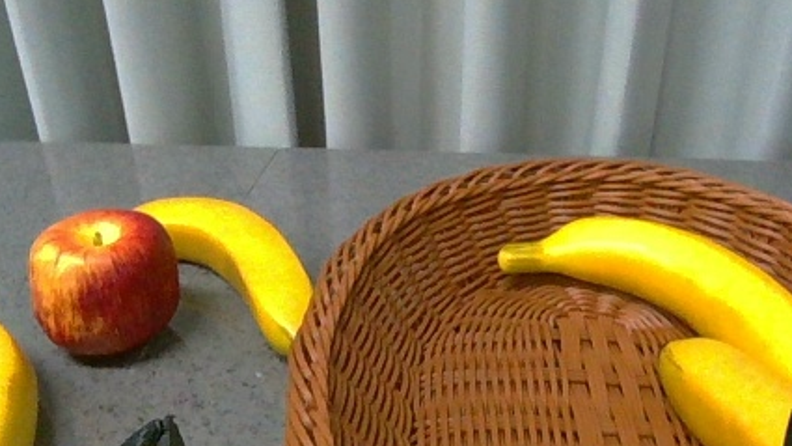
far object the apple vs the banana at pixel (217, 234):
the banana
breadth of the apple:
0.069 meters
